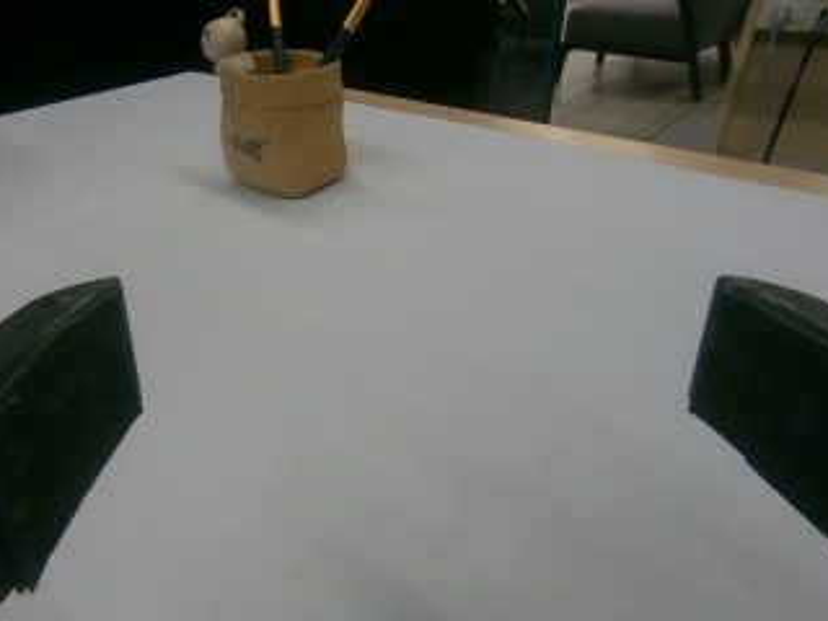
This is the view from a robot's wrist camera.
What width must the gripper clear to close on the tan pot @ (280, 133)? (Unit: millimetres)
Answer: Close to 77 millimetres.
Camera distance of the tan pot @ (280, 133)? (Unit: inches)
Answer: The tan pot @ (280, 133) sits about 13.4 inches away.
